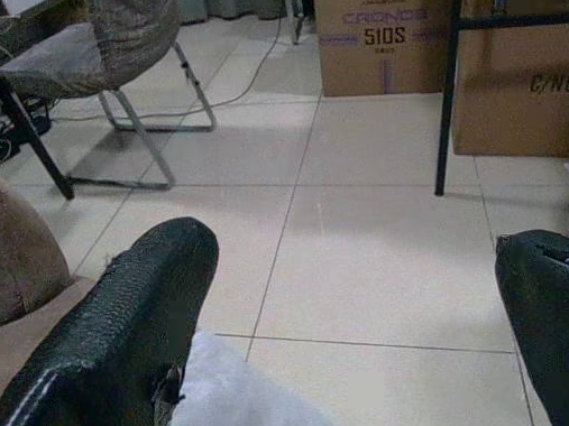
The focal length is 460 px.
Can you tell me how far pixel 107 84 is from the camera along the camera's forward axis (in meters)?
1.273

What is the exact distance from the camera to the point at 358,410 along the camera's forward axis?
2.792ft

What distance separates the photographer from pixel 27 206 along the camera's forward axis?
0.656 meters

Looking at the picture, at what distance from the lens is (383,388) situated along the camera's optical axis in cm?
87.6

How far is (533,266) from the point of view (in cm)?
8.3

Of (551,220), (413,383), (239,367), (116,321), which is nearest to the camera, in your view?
(116,321)

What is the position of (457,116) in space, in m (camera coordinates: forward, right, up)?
(1.338, 0.514, 0.289)

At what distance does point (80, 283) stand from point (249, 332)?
40.6 cm

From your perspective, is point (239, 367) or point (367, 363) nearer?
point (239, 367)

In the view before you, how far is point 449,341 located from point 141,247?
3.104 feet

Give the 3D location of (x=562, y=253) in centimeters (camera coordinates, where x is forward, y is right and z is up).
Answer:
(7.8, 4.9, -0.7)

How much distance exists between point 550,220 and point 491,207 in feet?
0.476

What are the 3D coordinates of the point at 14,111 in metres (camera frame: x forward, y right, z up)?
(1.349, -0.763, 0.288)

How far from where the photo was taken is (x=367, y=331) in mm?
975

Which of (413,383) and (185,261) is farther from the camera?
(413,383)

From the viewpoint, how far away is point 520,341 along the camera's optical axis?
92 mm

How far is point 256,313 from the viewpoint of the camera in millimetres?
1066

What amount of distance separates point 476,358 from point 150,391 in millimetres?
944

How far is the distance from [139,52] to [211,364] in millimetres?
1009

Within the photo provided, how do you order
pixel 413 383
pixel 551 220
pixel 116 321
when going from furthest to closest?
pixel 551 220, pixel 413 383, pixel 116 321

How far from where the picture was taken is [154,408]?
0.073 m

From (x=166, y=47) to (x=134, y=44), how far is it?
179mm

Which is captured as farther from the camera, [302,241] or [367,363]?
[302,241]
